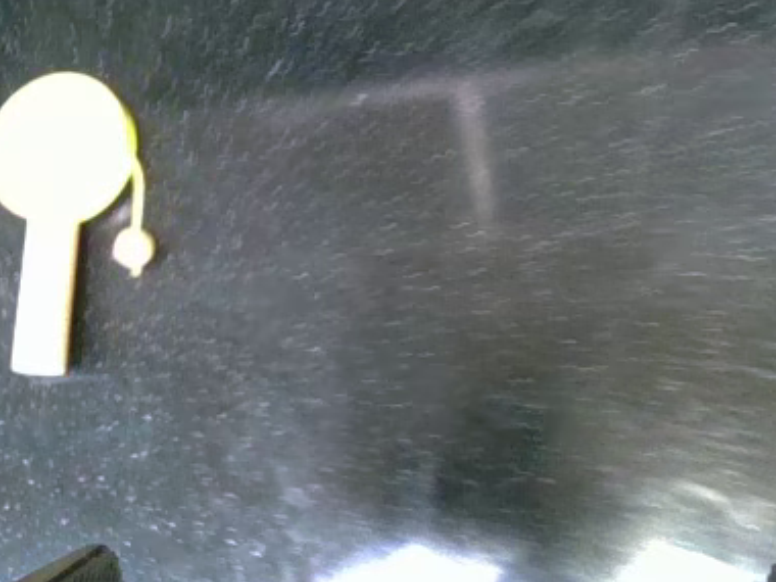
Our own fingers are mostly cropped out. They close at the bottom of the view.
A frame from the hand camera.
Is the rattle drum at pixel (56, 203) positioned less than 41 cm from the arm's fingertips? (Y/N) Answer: Y
